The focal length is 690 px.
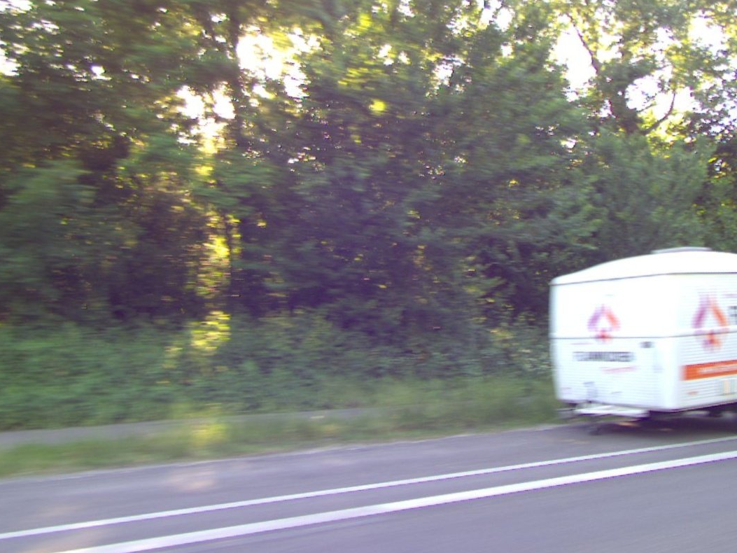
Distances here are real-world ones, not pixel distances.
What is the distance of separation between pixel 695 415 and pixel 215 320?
8801 mm

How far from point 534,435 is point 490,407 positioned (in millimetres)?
1682

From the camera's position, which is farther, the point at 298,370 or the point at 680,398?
the point at 298,370

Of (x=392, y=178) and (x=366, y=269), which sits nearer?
(x=366, y=269)

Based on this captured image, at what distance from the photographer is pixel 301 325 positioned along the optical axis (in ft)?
47.1

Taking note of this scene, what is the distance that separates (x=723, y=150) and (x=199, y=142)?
78.3 ft

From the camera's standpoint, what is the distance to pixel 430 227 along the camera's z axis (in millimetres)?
14418

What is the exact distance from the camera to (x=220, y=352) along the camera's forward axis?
1306cm

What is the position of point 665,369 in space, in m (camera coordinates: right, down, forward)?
(3.73, 1.12, 8.68)

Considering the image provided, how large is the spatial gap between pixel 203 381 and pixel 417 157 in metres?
5.83

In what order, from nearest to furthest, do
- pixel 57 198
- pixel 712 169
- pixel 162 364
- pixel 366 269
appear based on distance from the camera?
1. pixel 162 364
2. pixel 57 198
3. pixel 366 269
4. pixel 712 169

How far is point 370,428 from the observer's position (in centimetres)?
934

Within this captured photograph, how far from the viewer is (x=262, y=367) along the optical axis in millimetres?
13406

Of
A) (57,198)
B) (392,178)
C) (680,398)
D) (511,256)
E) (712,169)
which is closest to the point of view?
(680,398)

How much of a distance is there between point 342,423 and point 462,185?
6.60 meters

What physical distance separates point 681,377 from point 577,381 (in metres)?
1.47

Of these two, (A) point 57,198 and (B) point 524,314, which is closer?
(A) point 57,198

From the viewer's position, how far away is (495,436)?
29.5ft

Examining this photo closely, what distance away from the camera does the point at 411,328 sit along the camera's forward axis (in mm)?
15778

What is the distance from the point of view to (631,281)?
9056 millimetres

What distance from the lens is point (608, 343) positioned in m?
9.38

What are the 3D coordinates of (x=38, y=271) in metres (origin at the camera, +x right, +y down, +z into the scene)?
(-6.16, -0.09, 12.79)

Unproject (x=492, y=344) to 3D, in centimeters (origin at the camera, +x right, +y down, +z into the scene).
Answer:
(295, 155, 1646)
